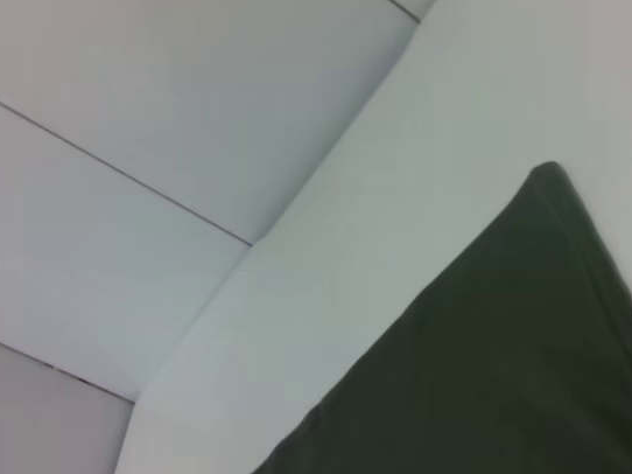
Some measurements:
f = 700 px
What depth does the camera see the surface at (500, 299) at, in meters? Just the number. 0.439
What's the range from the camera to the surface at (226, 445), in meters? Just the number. 0.746
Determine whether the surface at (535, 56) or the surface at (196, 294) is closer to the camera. surface at (535, 56)
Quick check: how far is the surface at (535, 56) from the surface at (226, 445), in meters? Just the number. 0.487
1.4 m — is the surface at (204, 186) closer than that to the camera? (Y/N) Y
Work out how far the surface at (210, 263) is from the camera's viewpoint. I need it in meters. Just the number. 1.053
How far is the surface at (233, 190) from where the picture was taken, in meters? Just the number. 0.983
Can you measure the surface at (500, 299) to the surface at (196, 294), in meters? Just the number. 0.714
